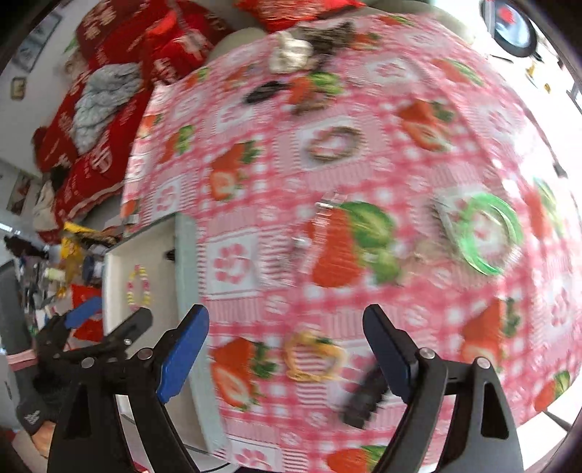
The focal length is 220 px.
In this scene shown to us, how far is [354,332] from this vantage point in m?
0.179

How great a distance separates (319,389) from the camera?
17.6 centimetres

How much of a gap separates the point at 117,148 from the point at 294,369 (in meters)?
1.372

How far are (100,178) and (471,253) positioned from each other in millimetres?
1727

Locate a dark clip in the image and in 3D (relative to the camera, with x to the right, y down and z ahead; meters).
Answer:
(364, 400), at (0.070, 0.135, 0.156)

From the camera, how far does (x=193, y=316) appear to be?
0.320 ft

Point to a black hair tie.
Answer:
[262,91]

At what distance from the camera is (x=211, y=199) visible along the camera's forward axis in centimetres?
27.1

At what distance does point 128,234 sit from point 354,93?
434 millimetres

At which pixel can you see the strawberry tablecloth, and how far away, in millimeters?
[364,109], 225 millimeters

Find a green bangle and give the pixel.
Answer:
[487, 233]

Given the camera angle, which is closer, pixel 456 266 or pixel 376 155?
pixel 456 266

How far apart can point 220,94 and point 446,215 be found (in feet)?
1.361

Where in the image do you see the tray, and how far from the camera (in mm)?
(146, 255), 289 mm

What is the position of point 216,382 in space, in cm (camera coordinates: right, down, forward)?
(-7.7, 15.2, 21.1)

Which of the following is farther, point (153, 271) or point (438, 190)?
point (153, 271)

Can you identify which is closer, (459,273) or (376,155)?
(459,273)

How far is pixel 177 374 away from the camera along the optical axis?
7.1cm

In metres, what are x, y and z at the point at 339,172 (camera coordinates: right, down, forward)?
(0.056, -0.078, 0.217)

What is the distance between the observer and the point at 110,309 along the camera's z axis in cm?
28.2

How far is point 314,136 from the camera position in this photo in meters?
0.239

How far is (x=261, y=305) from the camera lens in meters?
0.214

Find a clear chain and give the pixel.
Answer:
(298,251)
